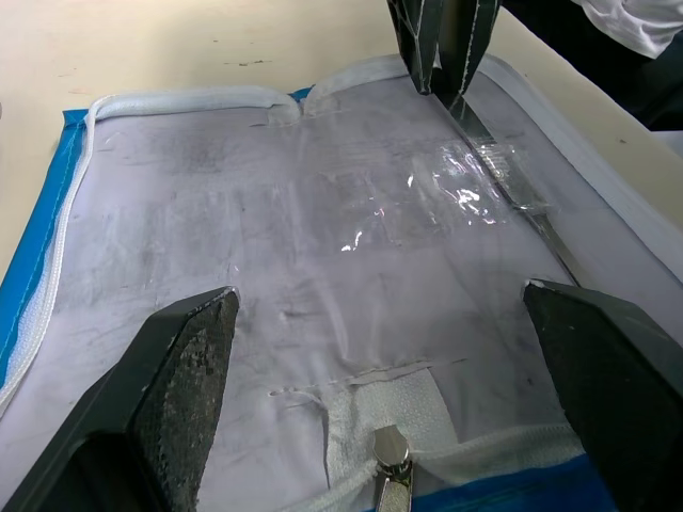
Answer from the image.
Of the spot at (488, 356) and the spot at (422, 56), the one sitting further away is the spot at (422, 56).
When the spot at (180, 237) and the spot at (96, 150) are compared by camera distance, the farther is the spot at (96, 150).
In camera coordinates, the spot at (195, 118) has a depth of sixteen centimetres.
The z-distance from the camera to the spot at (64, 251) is twelve centimetres.
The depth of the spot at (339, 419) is nine centimetres.
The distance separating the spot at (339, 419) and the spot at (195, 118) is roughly thirteen centimetres.
